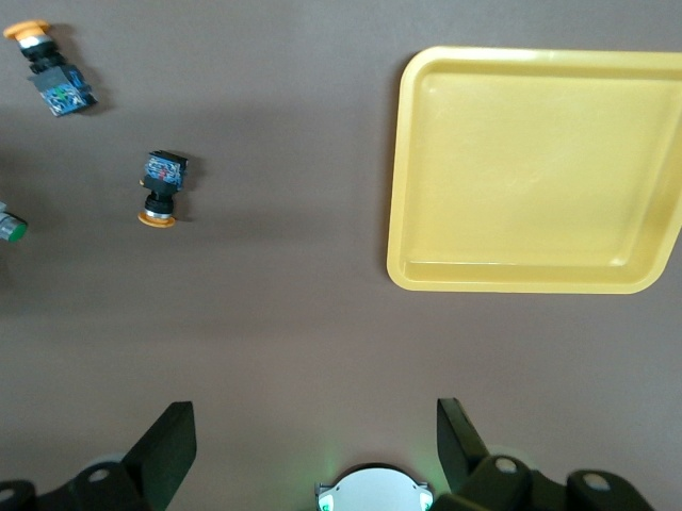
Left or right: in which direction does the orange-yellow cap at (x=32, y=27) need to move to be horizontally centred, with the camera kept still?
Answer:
Right.
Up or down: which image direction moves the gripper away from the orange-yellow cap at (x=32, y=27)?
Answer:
Down.
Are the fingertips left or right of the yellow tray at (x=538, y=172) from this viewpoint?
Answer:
Left.
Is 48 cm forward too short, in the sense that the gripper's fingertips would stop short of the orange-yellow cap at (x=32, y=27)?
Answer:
No.
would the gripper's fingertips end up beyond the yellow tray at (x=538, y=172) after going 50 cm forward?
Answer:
Yes.
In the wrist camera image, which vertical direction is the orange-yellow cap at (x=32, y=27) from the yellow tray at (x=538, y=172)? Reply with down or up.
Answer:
Up.
